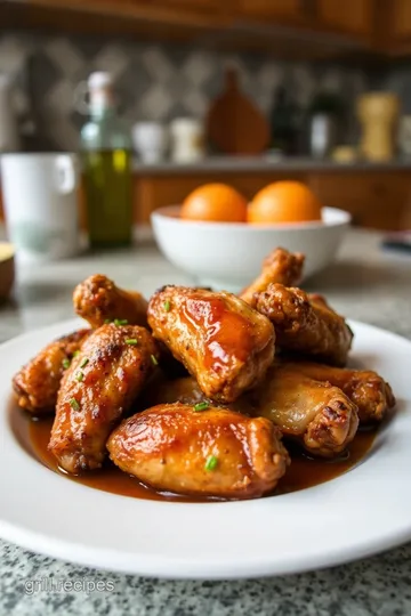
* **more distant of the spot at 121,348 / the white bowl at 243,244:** The white bowl at 243,244
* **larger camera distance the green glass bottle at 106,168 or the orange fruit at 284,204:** The green glass bottle
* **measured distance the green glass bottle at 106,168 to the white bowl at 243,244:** 299 mm
